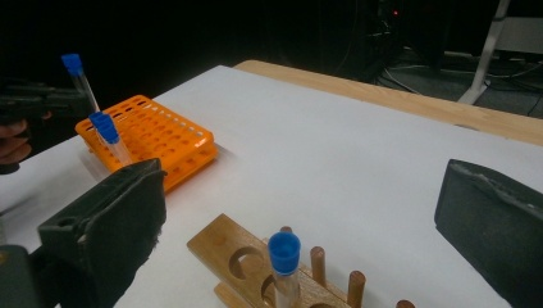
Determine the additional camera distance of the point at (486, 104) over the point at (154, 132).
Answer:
102.5 cm
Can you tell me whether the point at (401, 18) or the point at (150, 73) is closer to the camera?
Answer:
The point at (150, 73)
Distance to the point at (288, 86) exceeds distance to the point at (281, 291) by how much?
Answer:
40.2 cm
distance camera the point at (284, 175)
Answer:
35.9 cm
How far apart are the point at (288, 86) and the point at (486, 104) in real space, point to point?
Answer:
139.0 cm
